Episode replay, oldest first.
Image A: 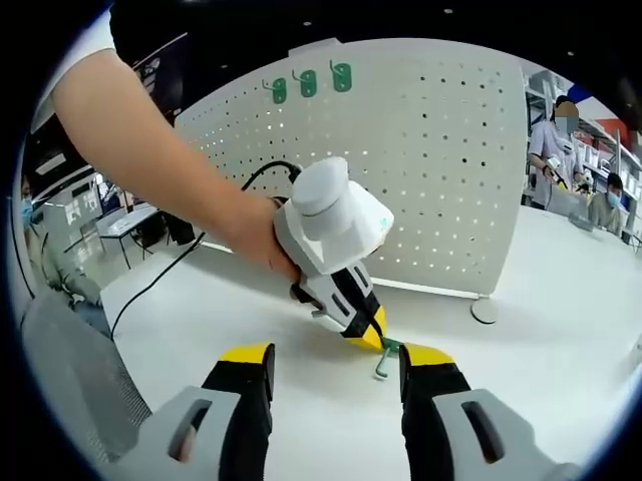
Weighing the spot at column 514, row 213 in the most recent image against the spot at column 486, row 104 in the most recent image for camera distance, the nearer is the spot at column 486, row 104 in the most recent image.
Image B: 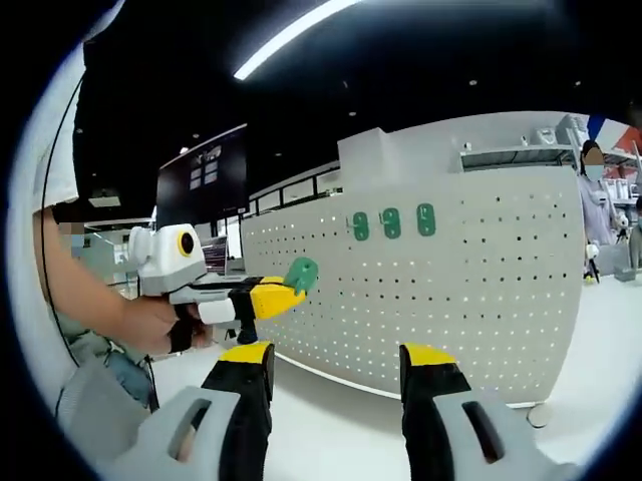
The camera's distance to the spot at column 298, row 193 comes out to four thousand three hundred seventy-three millimetres.
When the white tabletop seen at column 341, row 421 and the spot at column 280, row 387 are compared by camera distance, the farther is the spot at column 280, row 387.
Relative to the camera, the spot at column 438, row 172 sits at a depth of two thousand three hundred fifty-six millimetres.
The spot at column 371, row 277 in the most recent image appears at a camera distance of three hundred twenty-six millimetres.
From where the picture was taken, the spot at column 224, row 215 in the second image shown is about six hundred ninety-five millimetres away.
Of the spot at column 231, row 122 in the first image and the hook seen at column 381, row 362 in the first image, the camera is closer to the hook seen at column 381, row 362 in the first image.
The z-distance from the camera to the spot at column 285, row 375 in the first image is two hundred one millimetres.
